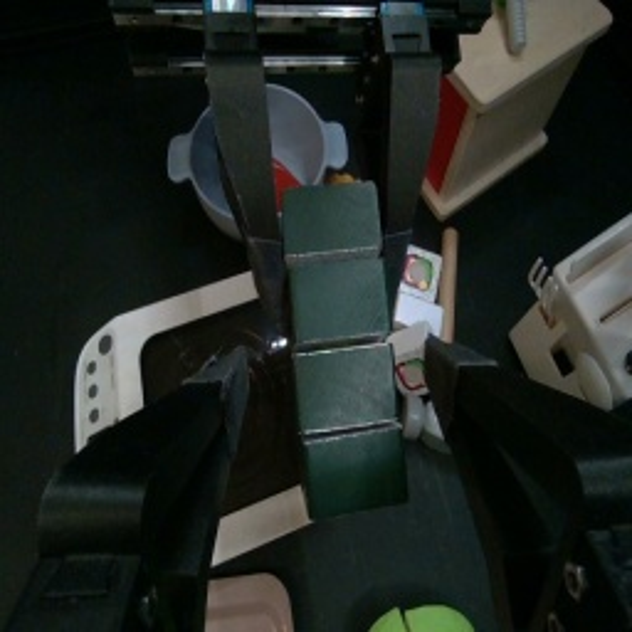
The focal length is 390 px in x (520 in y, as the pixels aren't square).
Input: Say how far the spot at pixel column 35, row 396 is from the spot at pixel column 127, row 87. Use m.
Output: Roughly 0.265 m
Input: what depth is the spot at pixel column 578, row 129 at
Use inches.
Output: Roughly 16.6 in
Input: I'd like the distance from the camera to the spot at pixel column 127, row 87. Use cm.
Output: Roughly 42.2 cm
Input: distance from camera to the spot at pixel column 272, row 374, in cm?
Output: Roughly 27.6 cm
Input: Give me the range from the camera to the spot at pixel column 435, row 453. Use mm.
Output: Roughly 291 mm
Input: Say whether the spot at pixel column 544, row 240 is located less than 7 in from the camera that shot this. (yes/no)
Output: No
